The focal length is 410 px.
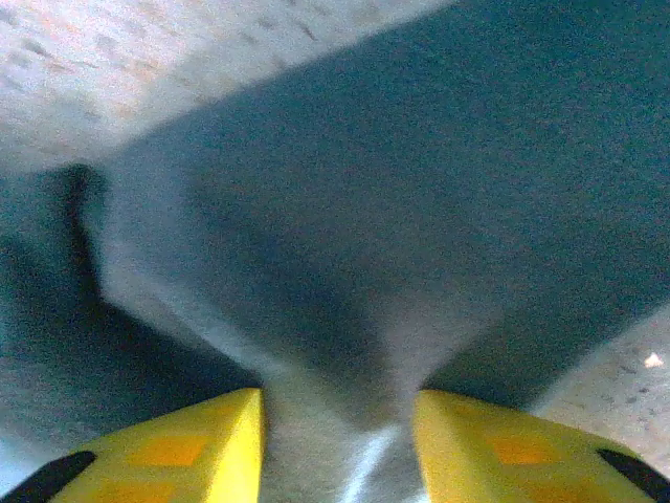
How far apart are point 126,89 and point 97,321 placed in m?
0.060

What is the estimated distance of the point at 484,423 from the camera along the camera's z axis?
0.071 m

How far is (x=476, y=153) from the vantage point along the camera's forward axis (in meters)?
0.066

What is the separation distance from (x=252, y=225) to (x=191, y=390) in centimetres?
5.4

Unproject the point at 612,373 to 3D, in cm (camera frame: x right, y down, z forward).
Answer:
(4.9, 2.1, 7.2)

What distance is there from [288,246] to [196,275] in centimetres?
2.7

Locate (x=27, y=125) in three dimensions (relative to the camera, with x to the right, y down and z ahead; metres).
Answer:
(-0.080, -0.034, 0.105)

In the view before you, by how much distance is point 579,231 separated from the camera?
0.212ft

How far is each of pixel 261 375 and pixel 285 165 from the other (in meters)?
0.055

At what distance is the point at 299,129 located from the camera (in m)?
0.076

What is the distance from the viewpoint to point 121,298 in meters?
0.109

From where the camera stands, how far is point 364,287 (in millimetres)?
84

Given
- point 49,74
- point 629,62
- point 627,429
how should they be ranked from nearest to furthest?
point 629,62 < point 627,429 < point 49,74

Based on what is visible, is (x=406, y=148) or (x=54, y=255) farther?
(x=54, y=255)

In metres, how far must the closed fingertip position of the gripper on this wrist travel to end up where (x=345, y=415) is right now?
0.009

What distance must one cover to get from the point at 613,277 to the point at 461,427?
0.035m

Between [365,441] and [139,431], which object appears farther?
[365,441]

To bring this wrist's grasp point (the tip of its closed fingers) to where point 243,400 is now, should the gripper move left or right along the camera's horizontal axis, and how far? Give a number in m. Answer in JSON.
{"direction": "left", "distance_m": 0.020}

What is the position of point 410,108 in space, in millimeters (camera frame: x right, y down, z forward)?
(12, -24, 67)

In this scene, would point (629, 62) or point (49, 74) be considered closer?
point (629, 62)

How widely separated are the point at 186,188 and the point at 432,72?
0.057 metres

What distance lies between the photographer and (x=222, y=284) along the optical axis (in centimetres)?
9.6

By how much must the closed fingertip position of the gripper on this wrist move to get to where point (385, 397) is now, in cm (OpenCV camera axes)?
(1.0, -0.2, 0.1)

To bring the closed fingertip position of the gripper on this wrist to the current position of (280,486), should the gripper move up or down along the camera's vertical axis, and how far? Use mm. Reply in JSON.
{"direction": "down", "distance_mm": 35}

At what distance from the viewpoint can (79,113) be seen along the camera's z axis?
96mm

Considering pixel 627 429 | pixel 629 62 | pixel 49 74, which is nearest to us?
pixel 629 62

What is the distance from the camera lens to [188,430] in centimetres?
7.1
